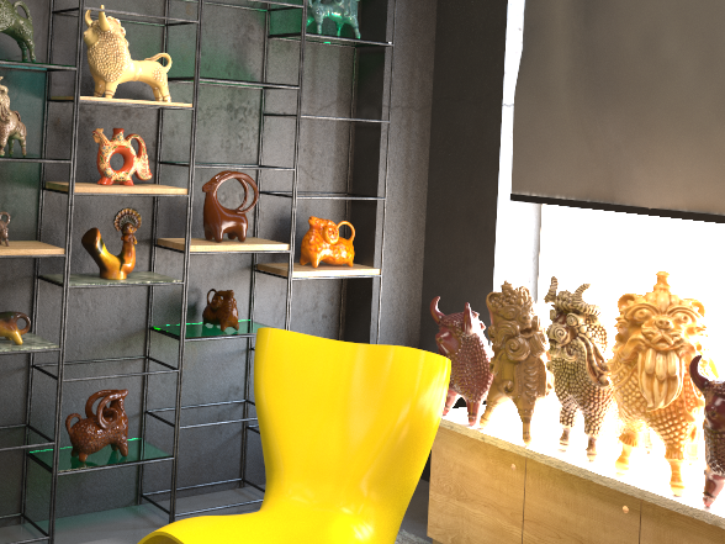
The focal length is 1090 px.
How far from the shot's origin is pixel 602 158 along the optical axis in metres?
4.33

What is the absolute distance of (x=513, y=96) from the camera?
4724 mm

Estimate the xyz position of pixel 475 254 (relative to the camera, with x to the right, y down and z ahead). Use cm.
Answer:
(49, -8, 486)

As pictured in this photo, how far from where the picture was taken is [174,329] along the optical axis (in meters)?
4.39

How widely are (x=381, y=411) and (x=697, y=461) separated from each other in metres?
1.14

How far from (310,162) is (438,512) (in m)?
1.58

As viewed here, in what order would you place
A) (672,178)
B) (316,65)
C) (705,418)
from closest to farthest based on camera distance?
(705,418)
(672,178)
(316,65)

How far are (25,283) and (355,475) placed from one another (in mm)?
1497

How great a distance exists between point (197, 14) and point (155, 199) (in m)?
0.78

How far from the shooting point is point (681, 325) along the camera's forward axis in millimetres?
3351

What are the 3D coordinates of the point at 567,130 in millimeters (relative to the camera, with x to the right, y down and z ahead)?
(819, -569, 4420)

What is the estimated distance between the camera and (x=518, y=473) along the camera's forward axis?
3901mm

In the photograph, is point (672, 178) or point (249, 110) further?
point (249, 110)

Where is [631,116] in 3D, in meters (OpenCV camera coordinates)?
(1.01, -0.58, 4.16)

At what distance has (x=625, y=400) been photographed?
3.47 m

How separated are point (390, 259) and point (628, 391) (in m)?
1.71

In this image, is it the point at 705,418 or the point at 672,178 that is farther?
the point at 672,178

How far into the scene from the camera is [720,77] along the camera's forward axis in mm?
3895

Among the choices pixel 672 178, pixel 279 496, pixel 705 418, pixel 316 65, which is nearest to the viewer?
pixel 705 418

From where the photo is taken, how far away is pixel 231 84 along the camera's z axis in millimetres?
4517

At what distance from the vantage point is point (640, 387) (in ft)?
11.1

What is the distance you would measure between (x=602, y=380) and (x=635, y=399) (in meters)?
0.21

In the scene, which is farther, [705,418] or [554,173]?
[554,173]
